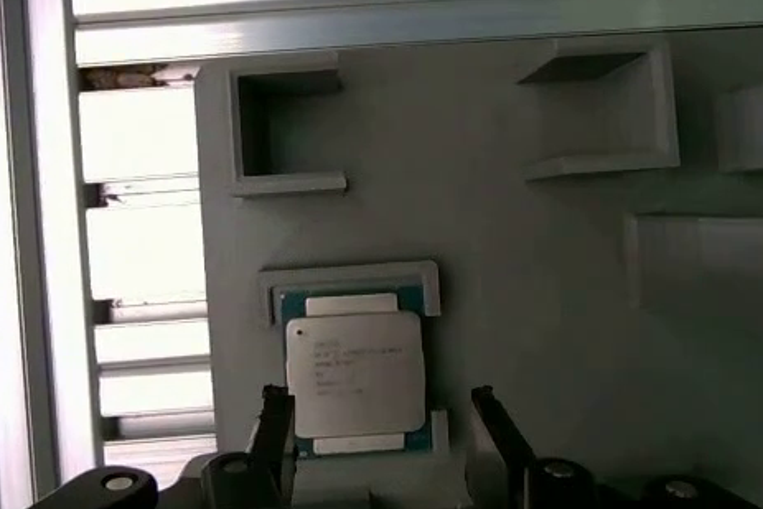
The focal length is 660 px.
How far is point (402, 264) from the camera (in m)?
0.206
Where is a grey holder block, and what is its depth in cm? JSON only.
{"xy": [603, 89], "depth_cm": 21.3}
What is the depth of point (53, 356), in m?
0.221
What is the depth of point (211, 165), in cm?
21.7
